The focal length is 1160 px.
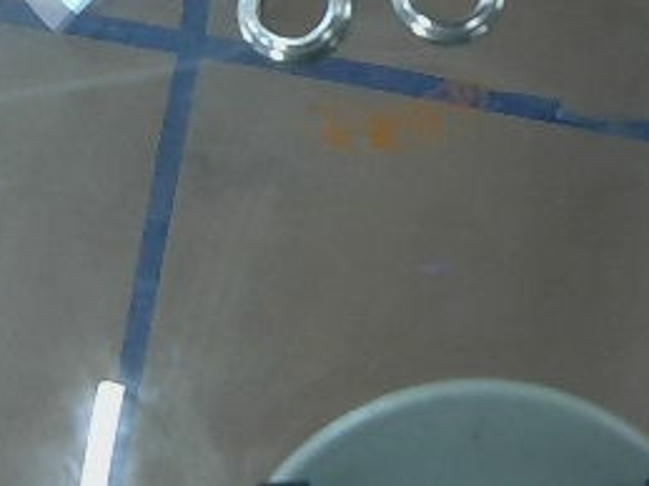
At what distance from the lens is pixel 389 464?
0.15m

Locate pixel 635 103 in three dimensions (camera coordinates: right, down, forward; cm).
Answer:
(10.5, -4.7, 38.3)

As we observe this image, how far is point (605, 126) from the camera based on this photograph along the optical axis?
1.399ft

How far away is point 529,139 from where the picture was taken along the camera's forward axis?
414mm

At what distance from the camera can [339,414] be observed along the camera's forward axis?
328 millimetres

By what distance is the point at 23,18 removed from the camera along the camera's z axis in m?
0.20

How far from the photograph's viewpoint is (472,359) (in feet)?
1.55

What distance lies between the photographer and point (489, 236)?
0.43m

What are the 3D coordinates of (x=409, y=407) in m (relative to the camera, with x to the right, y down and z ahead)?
(0.011, 0.022, 0.158)

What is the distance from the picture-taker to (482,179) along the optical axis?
1.355 feet

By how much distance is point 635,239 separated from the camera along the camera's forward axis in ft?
1.52

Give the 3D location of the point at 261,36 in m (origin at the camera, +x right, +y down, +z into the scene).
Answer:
(-0.012, -0.040, 0.224)
